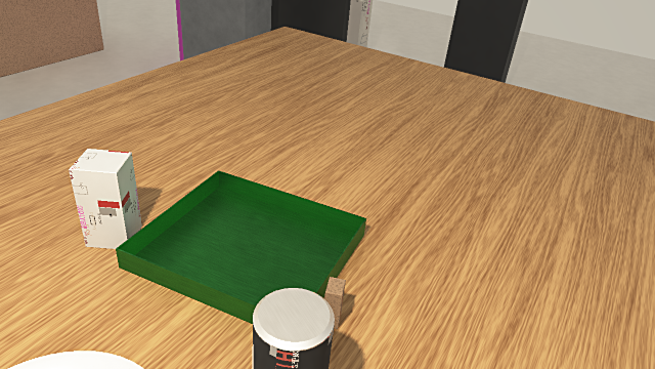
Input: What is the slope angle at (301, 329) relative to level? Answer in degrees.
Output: 0 deg
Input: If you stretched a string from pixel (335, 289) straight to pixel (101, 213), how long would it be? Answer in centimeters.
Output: 29.7 centimetres
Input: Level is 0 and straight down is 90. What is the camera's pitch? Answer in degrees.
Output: 32 deg
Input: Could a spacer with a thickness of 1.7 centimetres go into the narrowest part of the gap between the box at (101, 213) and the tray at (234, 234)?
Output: no
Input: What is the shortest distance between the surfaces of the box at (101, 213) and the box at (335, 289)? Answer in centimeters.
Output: 26.1 centimetres
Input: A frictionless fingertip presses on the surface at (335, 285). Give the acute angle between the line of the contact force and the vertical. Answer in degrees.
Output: 0 deg
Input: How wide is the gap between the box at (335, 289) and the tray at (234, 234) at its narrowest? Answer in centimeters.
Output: 1.0 centimetres
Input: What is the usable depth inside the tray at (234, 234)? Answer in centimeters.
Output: 2.8 centimetres
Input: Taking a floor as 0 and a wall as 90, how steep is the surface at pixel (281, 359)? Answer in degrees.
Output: 90 deg
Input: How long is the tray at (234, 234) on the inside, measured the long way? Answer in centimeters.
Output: 23.4 centimetres
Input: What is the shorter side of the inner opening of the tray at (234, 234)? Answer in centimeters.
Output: 20.6 centimetres
